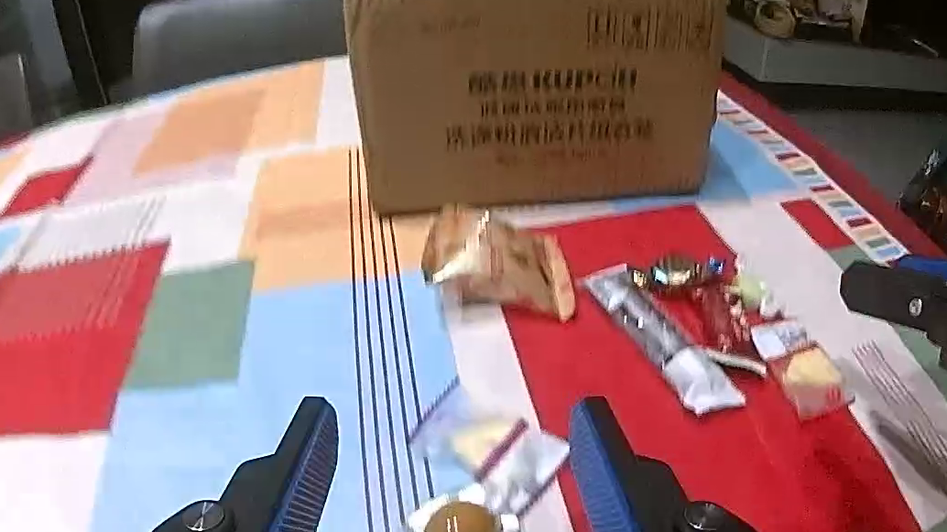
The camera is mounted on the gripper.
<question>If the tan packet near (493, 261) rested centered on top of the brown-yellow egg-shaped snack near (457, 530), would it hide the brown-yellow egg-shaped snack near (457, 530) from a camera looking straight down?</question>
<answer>yes</answer>
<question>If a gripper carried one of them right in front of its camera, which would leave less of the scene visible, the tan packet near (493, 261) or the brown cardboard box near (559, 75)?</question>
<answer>the brown cardboard box</answer>
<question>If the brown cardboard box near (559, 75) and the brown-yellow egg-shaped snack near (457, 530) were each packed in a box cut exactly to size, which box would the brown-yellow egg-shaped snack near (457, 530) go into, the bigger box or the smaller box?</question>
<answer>the smaller box</answer>
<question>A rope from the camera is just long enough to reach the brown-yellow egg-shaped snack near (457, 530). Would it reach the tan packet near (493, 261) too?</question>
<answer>no</answer>
